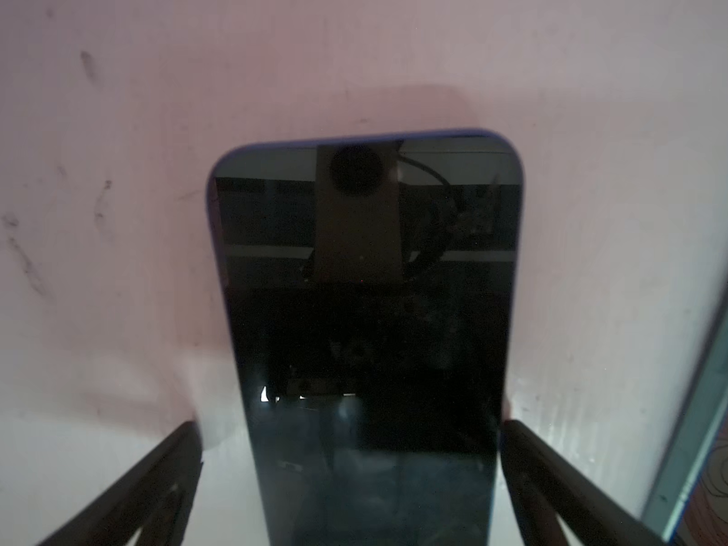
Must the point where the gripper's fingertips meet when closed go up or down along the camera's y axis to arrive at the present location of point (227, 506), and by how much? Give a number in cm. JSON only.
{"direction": "down", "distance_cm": 2.7}

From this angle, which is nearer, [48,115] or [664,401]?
[48,115]

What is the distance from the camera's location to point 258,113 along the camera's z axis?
73 millimetres

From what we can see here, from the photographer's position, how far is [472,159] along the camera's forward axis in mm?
72

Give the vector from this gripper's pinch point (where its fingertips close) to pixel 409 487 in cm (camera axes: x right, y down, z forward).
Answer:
(1.9, 1.5, 0.3)

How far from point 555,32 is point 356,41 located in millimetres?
45

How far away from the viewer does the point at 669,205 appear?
0.270ft

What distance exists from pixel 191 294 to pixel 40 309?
4.5 centimetres

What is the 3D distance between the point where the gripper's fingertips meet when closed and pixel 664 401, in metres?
0.099

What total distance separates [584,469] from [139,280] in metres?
0.151

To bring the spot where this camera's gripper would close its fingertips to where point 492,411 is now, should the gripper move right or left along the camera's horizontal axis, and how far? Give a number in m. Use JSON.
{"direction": "right", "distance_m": 0.042}

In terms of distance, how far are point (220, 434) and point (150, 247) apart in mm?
59

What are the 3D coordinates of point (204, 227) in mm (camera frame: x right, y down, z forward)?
(-43, -11, 80)

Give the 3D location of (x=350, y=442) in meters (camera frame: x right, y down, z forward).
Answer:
(-0.004, 0.048, 0.093)

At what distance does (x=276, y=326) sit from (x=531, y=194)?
2.94 inches

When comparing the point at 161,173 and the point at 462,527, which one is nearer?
the point at 161,173

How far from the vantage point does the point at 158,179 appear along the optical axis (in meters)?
0.076

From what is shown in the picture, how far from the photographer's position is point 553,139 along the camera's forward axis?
0.252 ft

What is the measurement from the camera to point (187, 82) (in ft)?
0.230

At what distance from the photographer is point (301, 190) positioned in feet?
0.241

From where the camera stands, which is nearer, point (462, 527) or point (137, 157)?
point (137, 157)

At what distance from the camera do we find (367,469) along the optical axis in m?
0.096

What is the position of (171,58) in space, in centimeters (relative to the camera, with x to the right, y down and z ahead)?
(-4.5, -4.7, 6.9)

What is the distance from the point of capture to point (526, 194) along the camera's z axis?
0.265 ft
